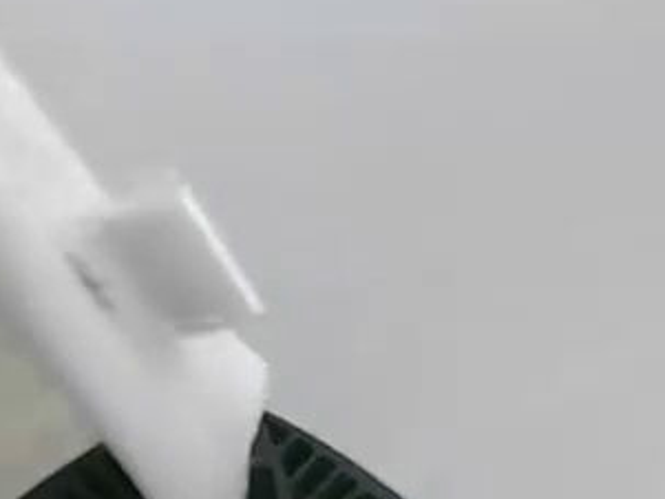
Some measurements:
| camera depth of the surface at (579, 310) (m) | 0.384 |
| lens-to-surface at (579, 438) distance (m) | 0.395 |
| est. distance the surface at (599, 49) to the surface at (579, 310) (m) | 0.098 |
